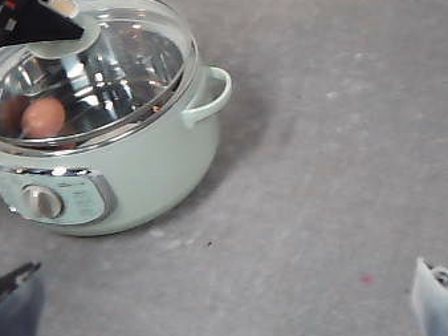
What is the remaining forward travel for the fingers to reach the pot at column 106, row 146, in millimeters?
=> Still 378 millimeters.
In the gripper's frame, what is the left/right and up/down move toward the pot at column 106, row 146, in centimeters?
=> Shift 11.7 centimeters to the left and 10.4 centimeters down.
